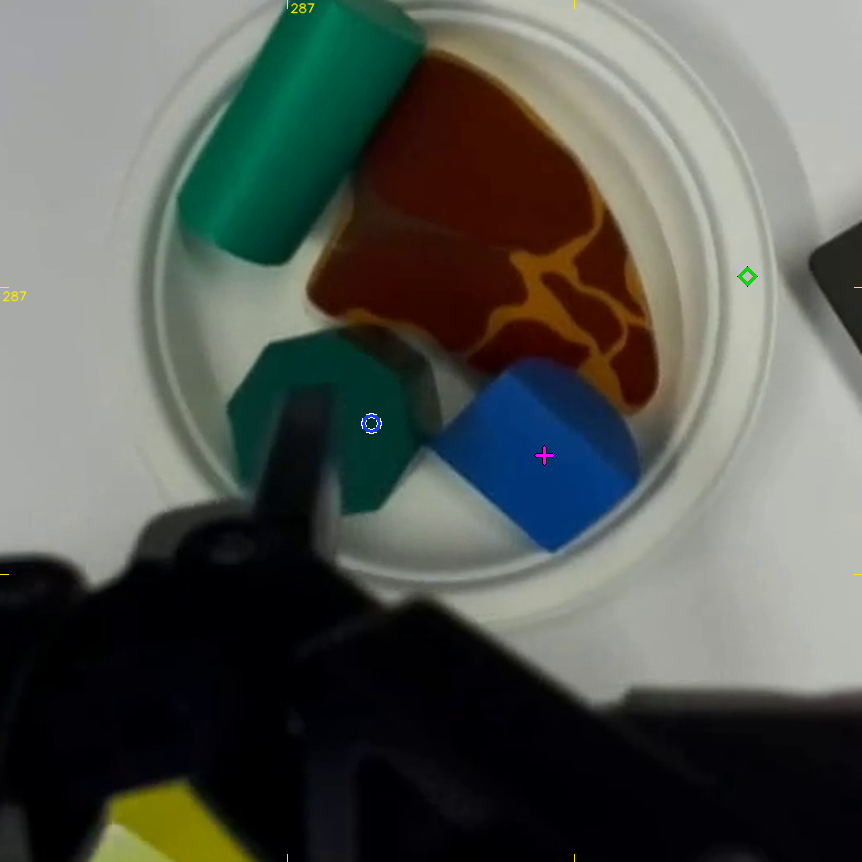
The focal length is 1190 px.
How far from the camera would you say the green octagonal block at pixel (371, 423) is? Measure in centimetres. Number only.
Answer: 24.0
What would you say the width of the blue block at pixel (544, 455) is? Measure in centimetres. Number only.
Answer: 3.7
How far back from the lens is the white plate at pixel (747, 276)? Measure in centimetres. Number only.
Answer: 25.9
